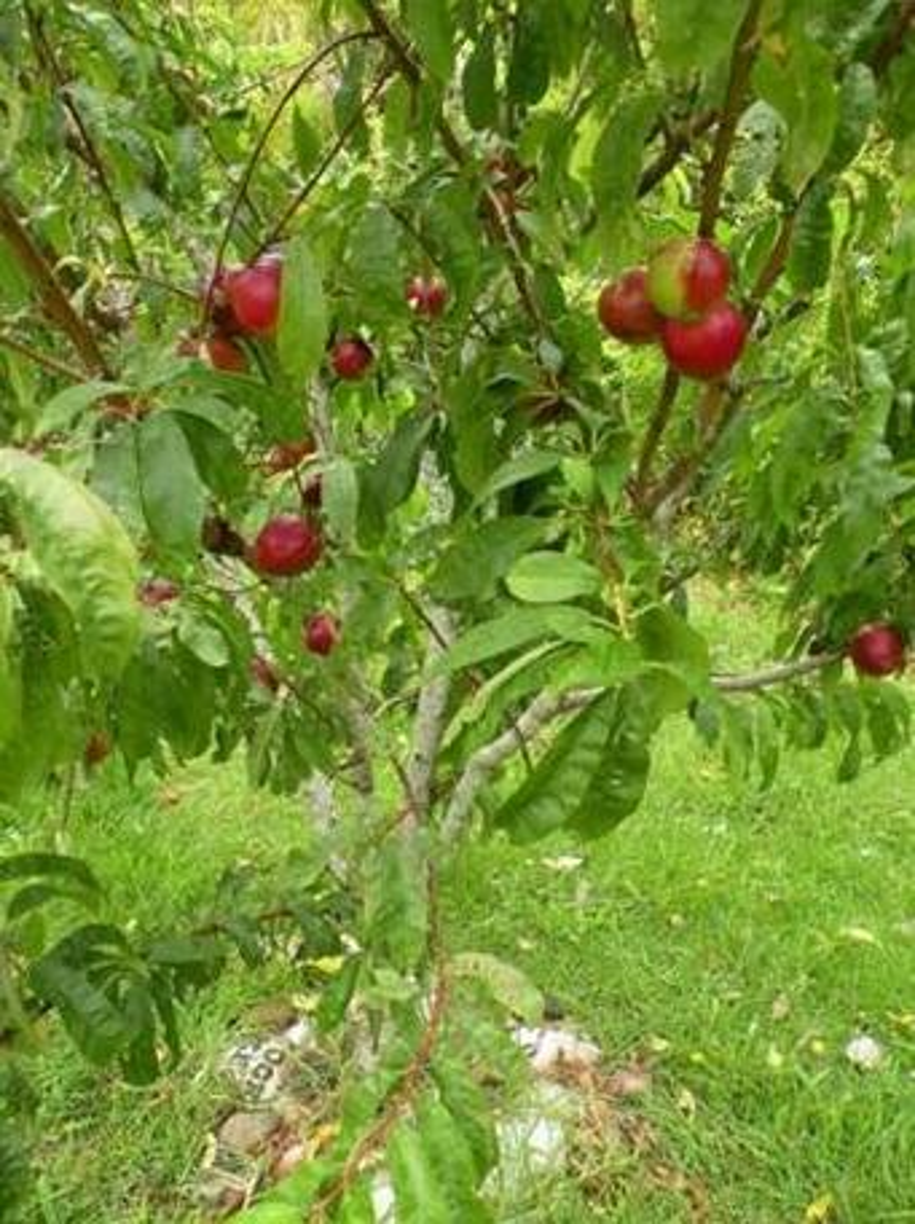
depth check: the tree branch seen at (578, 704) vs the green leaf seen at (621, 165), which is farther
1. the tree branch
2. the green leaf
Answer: 1.
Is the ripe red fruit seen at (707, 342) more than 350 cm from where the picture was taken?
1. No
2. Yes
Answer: 1.
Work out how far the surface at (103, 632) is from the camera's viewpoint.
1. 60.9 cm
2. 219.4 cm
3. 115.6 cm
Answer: 3.
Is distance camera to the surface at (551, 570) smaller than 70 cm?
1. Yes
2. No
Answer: 2.
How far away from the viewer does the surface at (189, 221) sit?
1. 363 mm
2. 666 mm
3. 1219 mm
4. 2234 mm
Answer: 4.
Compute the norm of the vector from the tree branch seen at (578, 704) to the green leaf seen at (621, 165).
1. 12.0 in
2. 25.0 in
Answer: 2.
